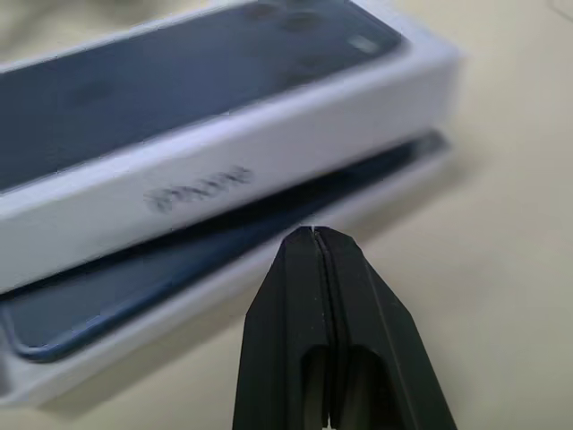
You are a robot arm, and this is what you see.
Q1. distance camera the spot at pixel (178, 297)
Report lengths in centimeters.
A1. 11.0 cm.

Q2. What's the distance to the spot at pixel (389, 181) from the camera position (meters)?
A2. 0.133 m.

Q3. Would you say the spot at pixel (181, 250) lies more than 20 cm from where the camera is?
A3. Nope.

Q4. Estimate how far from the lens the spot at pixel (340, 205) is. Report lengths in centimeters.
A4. 12.2 cm.

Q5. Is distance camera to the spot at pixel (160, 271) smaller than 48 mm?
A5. Nope.

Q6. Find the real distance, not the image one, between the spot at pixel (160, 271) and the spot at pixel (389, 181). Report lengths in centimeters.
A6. 8.8 cm.

